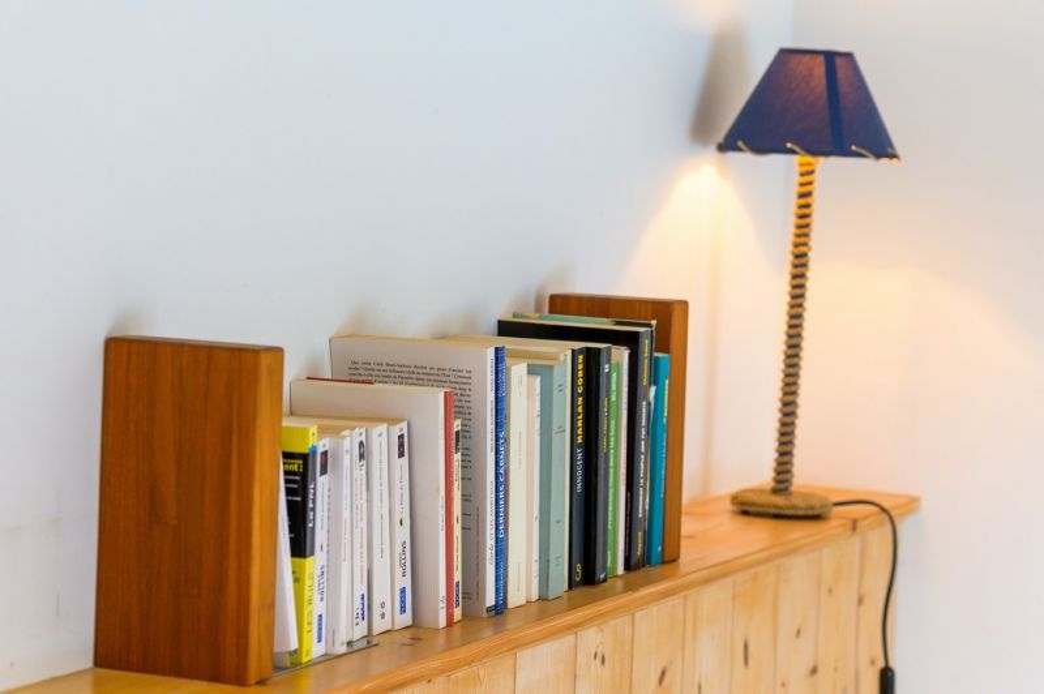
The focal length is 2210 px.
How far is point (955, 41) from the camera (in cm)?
242.9
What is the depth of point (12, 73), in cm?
156.7
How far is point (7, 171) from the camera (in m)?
1.572
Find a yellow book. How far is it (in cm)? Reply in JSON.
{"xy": [300, 528], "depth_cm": 167.2}
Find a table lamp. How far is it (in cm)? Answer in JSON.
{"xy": [804, 131], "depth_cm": 225.7}
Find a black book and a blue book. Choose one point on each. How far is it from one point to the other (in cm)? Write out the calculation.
Black book: pixel (636, 402), depth ≈ 199.3 cm
Blue book: pixel (501, 472), depth ≈ 182.9 cm
Difference across the image ≈ 13.2 cm
Depth difference = 199.3 − 182.9 = 16.4 cm
Distance = √(difference across the image² + depth difference²) = √(13.2² + 16.4²) = 21.1 cm
